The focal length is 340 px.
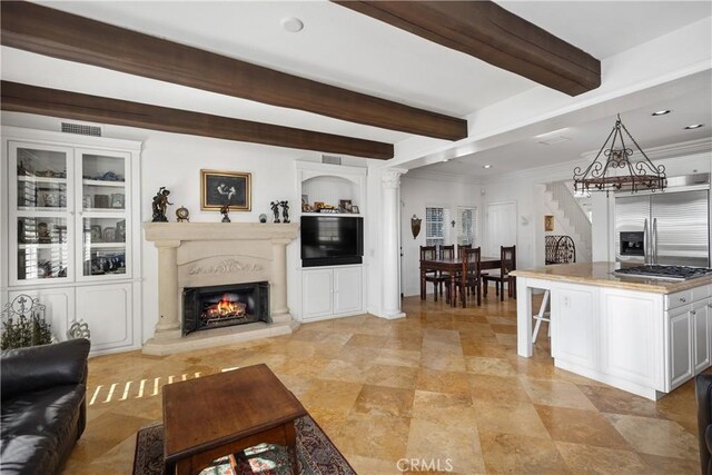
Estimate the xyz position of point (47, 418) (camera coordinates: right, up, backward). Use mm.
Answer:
(-1564, -919, -1706)

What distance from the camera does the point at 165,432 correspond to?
5.09 feet

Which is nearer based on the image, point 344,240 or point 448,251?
point 344,240

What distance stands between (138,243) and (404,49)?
365 cm

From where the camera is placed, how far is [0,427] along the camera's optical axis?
1.59 m

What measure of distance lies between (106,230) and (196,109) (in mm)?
1857

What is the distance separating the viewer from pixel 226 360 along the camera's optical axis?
3635mm

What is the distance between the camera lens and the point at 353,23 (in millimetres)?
2062

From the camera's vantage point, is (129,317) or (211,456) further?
(129,317)

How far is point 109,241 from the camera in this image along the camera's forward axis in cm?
395

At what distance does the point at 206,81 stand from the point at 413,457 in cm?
280

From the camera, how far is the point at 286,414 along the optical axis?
168 centimetres

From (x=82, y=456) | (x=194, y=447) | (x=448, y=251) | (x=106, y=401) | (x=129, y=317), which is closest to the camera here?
(x=194, y=447)

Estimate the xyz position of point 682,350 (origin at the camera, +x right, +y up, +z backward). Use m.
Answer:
(2.64, -0.92, -2.72)

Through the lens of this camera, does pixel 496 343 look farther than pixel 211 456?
Yes

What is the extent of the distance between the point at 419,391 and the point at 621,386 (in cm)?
169

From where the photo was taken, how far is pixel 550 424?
233cm

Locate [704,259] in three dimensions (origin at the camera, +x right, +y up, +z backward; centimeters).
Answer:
(441, -28, -426)

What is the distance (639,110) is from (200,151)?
5.07 metres

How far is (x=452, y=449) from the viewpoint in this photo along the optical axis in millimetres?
2076

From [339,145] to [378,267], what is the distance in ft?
6.76

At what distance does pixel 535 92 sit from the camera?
300 centimetres

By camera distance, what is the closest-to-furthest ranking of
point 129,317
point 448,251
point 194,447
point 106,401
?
1. point 194,447
2. point 106,401
3. point 129,317
4. point 448,251
